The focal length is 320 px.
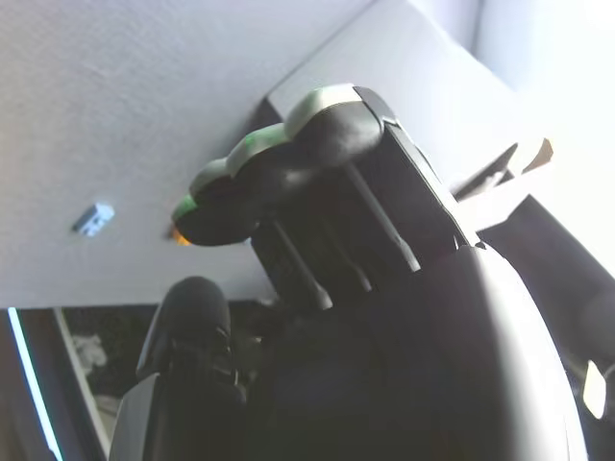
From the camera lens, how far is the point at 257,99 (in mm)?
287

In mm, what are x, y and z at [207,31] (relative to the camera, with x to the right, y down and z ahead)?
(-84, -147, 216)

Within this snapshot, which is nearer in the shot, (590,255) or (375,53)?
(375,53)

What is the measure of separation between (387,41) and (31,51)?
0.789ft

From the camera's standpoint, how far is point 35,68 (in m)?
0.179

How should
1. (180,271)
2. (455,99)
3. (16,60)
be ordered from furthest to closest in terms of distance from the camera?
(180,271), (455,99), (16,60)

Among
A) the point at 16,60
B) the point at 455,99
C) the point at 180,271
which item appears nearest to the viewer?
the point at 16,60

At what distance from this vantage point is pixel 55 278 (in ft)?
1.101

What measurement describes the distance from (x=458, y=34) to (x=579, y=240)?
0.368 meters

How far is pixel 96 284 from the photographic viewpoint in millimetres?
389

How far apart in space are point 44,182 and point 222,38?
0.580 ft

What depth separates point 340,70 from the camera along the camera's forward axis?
268 millimetres

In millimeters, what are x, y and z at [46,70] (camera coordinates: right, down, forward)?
(-169, -104, 183)

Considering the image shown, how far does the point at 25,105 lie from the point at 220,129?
0.136m

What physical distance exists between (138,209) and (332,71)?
0.233 m

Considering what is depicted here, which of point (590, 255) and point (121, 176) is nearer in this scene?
point (121, 176)

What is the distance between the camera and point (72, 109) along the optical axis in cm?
21.0

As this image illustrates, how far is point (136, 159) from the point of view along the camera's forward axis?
10.71 inches

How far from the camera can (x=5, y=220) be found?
24.8 centimetres

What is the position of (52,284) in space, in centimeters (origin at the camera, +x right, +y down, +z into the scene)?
(-30.4, 4.4, 34.3)

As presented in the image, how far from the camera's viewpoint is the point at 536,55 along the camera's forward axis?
335 millimetres

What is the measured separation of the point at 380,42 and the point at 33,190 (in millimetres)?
300
